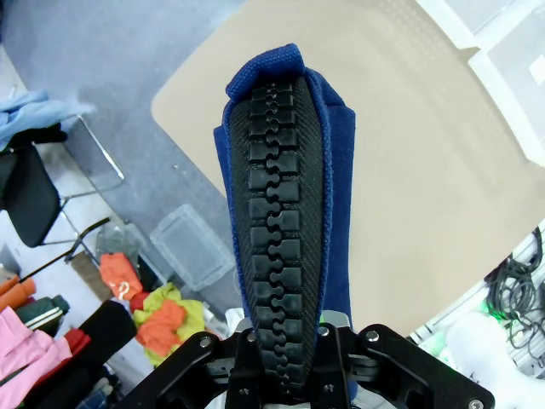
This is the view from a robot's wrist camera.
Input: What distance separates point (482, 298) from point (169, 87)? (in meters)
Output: about 0.784 meters
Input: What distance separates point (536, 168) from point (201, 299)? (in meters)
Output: about 1.553 meters
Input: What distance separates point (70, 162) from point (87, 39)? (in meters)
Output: about 0.719 meters
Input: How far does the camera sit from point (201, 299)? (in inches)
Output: about 61.9 inches
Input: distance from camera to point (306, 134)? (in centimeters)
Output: about 8.0 centimeters
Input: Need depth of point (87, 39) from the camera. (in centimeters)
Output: about 131.3 centimeters
